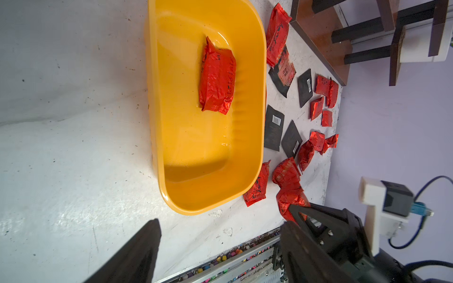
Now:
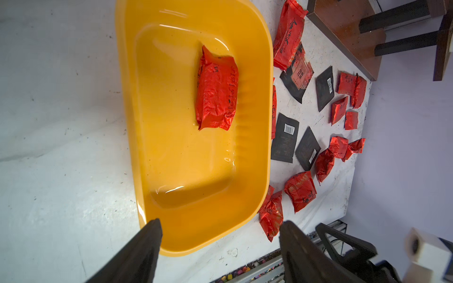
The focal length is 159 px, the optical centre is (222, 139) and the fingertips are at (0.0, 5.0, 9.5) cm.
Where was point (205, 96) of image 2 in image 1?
[208, 79]
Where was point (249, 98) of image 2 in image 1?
[245, 86]
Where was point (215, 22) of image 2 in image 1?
[218, 17]
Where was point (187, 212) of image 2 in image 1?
[191, 186]
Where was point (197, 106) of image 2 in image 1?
[200, 89]
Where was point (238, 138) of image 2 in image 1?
[234, 122]
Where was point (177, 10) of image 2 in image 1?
[188, 2]
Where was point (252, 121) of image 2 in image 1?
[247, 106]
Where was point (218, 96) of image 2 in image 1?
[219, 81]
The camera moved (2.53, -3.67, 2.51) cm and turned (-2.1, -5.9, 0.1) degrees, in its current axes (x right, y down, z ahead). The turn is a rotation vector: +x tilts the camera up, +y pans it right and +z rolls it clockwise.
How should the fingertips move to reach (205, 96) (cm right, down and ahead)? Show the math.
Match in image 1: (208, 79)
Lens distortion: small, but non-square pixels can throw off triangulation
Depth ≈ 19.8 cm
Right of the camera ≈ -2.2 cm
Down from the camera ≈ -5.0 cm
Offset = (right, down, depth) - fingertips = (-2.2, -5.0, 19.8) - (0.0, 5.0, 9.5) = (-2.2, -10.0, 10.3) cm
Would closing now pinch that exact spot? no
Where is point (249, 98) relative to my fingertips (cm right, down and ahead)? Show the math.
Match in image 1: (245, 86)
Lens distortion: small, but non-square pixels can throw off triangulation
Depth ≈ 22.5 cm
Right of the camera ≈ 3.9 cm
Down from the camera ≈ -5.5 cm
Offset = (right, down, depth) - fingertips = (3.9, -5.5, 22.5) - (0.0, 5.0, 9.5) = (3.9, -10.5, 13.0) cm
Would closing now pinch that exact spot? no
